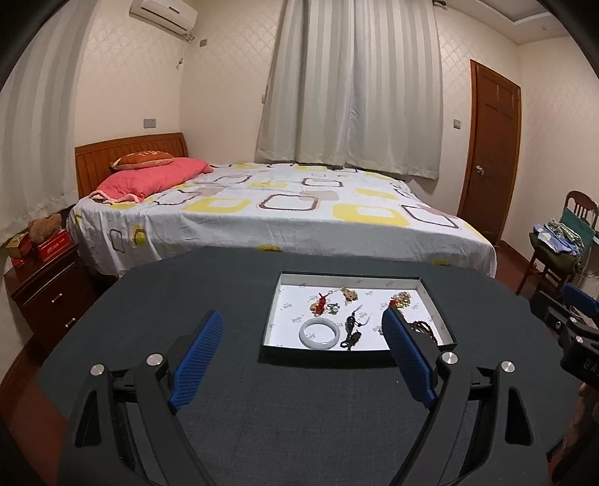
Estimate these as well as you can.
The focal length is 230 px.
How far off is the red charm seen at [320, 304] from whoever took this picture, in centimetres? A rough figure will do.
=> Roughly 45 cm
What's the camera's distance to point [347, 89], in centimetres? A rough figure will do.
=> Roughly 155 cm
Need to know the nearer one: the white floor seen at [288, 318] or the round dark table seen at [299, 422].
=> The round dark table
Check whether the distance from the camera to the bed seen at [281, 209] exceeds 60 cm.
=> Yes
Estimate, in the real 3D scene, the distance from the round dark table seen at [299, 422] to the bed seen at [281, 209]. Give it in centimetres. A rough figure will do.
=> Roughly 68 cm
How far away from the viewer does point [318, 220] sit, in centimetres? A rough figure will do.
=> Roughly 70 cm
